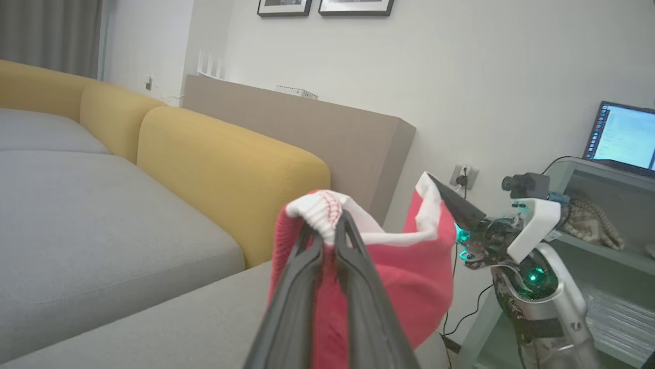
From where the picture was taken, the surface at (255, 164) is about 36.3 inches away.
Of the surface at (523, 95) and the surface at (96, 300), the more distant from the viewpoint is the surface at (523, 95).
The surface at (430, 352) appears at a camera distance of 23.6 inches.
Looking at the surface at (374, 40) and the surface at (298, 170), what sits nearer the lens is the surface at (298, 170).
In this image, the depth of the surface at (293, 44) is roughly 55.3 inches.
